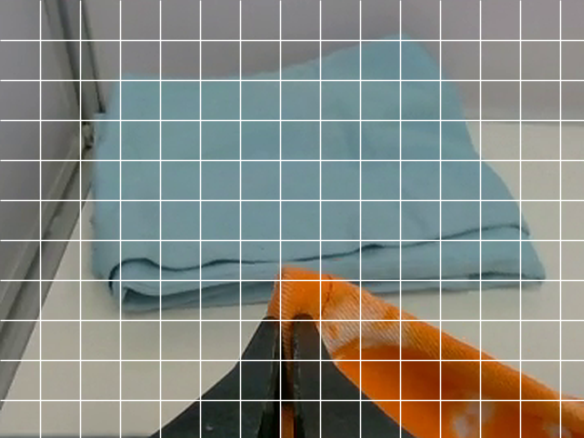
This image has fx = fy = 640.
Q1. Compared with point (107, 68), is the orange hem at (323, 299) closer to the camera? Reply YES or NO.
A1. YES.

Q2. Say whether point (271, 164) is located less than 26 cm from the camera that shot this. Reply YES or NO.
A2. NO.

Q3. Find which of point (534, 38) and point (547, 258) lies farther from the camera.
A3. Point (534, 38).

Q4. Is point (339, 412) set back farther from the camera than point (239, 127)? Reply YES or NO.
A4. NO.

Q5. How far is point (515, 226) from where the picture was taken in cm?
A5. 49.5 cm.

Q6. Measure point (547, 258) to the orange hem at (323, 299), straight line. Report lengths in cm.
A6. 41.0 cm.

